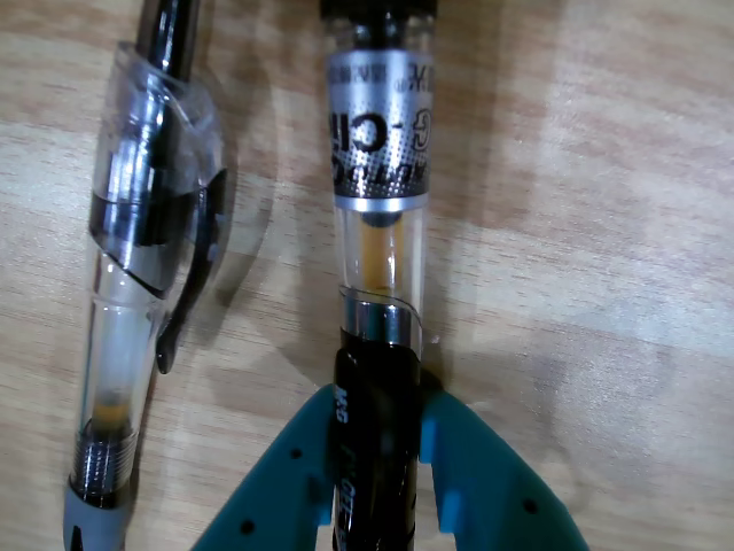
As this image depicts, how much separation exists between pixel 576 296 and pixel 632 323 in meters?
0.02

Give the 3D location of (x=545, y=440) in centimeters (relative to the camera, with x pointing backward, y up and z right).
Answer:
(-14.2, -4.9, 7.5)

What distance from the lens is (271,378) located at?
0.14 metres

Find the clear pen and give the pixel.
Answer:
[132,309]

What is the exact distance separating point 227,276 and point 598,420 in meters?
0.14

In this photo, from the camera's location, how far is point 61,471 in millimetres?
161

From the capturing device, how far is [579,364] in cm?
13.1

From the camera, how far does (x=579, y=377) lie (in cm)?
13.2

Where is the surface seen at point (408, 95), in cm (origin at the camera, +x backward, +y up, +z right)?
(-8.5, 4.4, 1.6)

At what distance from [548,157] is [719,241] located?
0.06 meters

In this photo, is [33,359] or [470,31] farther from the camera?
[33,359]

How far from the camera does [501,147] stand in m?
0.11

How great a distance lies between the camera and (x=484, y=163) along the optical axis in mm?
108

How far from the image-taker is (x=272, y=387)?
0.14m

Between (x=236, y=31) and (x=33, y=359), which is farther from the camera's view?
(x=33, y=359)

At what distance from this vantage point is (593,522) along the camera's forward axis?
0.15 meters

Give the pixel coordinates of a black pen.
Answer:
(373,380)
